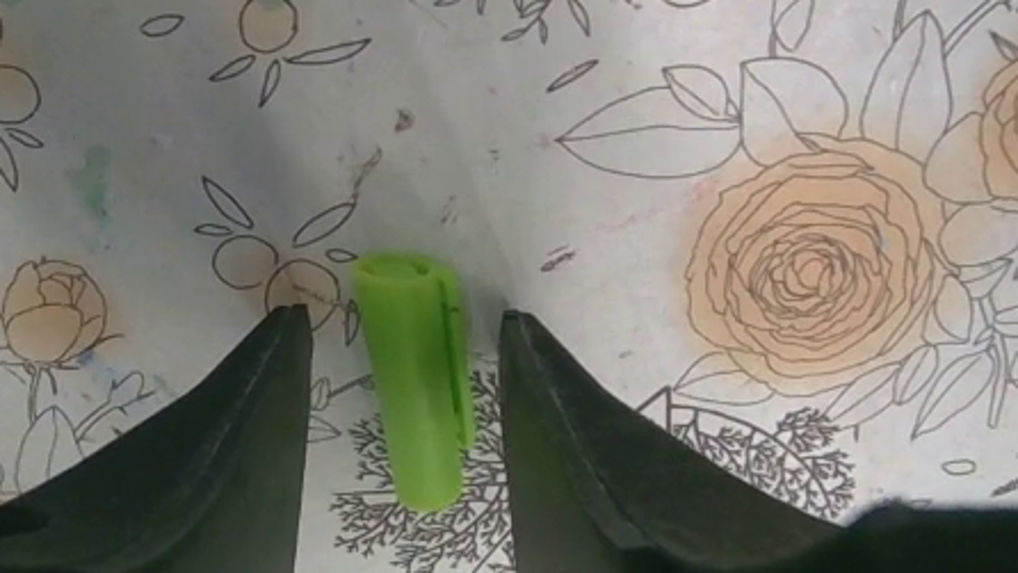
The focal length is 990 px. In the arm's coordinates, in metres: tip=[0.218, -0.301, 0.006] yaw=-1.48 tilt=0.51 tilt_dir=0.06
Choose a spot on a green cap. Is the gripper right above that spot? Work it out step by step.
Green cap: at (423, 412)
Spot straight below the gripper: (408, 327)
Error right in the image ≈ 0.003 m
Error up in the image ≈ -0.011 m
Image right, in the arm's axes = (cos(yaw), sin(yaw)) = (cos(-1.48), sin(-1.48)) = (0.091, -0.996)
Image up, in the arm's axes = (-sin(yaw), cos(yaw)) = (0.996, 0.091)
Move = error right * image right + error up * image up = 0.003 * (0.091, -0.996) + (-0.011) * (0.996, 0.091) = (-0.011, -0.004) m
Goal = tip + move = (0.218, -0.301) + (-0.011, -0.004) = (0.207, -0.305) m
Length of the move = sqrt((-0.011)^2 + (-0.004)^2) = 0.012 m
Lined up (within 0.02 m)? 0.012 < 0.02, so yes
